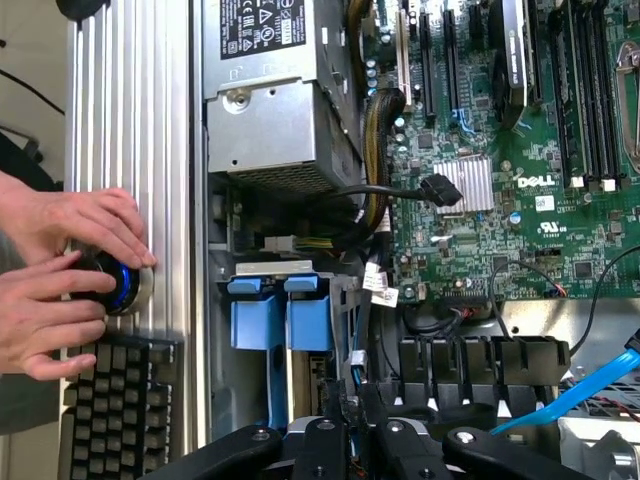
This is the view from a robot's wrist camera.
> Is there a black keyboard in this image? Answer yes or no.
Yes
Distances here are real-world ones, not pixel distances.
> How far apart, point to point, are the spot at (158, 53) and the spot at (121, 463)? Tell me briefly.
About 16.9 in.
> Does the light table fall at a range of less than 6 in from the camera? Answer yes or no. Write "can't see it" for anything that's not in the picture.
can't see it
> how far is it the spot at (374, 410) to the spot at (33, 69)
Tell me briefly.
That's roughly 76.9 in.
